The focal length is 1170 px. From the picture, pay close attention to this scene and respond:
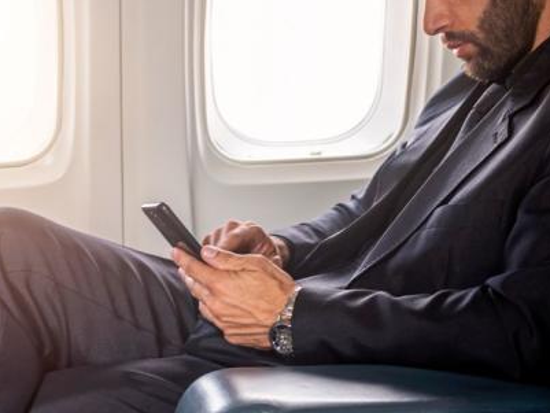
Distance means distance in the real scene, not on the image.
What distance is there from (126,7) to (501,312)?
1358 mm

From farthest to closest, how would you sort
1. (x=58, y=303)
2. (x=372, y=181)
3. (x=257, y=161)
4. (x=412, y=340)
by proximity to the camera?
(x=257, y=161)
(x=372, y=181)
(x=58, y=303)
(x=412, y=340)

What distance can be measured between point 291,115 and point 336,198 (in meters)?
0.27

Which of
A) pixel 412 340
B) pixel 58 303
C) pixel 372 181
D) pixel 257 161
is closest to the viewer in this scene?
pixel 412 340

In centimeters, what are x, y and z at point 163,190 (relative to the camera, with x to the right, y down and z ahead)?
(-28, -4, 298)

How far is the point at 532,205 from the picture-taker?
1.91 meters

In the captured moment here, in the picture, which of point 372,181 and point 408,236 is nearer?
point 408,236

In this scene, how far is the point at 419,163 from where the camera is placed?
2.43 metres

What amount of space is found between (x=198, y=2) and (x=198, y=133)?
1.11ft

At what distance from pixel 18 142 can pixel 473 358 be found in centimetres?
152

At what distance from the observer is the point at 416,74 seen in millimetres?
3231

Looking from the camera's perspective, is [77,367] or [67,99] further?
[67,99]

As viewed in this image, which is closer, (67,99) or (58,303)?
(58,303)

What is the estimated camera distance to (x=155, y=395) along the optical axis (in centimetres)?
202

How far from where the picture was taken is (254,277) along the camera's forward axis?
6.59 feet

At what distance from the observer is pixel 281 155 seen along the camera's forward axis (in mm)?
3201

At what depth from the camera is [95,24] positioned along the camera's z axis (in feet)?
9.18

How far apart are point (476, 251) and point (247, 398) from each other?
649 mm

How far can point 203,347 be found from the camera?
2.23 m

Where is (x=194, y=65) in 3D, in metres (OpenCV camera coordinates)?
(-0.20, -0.36, 2.95)

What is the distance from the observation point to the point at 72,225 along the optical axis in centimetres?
298

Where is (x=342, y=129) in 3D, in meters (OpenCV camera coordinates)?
(0.19, -0.22, 3.31)

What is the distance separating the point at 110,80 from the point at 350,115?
77cm
